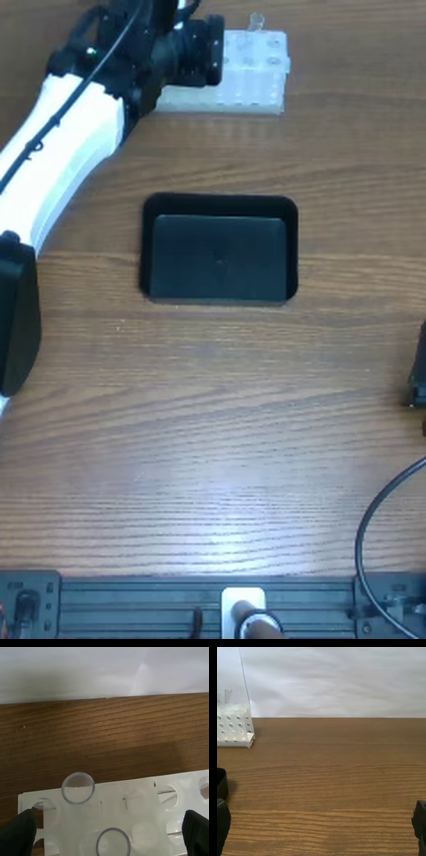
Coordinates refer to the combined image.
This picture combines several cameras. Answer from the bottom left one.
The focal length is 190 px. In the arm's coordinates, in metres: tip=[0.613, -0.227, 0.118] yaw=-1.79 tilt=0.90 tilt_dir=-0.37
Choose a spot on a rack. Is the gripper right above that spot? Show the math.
Rack: at (159, 807)
Spot straight below the gripper: (103, 824)
Error right in the picture ≈ 0.037 m
Error up in the picture ≈ 0.012 m
Picture right, in the arm's axes = (cos(yaw), sin(yaw)) = (cos(-1.79), sin(-1.79)) = (-0.217, -0.976)
Picture up, in the arm's axes = (-sin(yaw), cos(yaw)) = (0.976, -0.217)
Move = error right * picture right + error up * picture up = 0.037 * (-0.217, -0.976) + 0.012 * (0.976, -0.217) = (0.004, -0.039) m
New position = tip + move = (0.613, -0.227) + (0.004, -0.039) = (0.617, -0.266) m
Length of the move = sqrt(0.004^2 + (-0.039)^2) = 0.039 m
Lined up (within 0.02 m)? 0.039 >= 0.02, so no
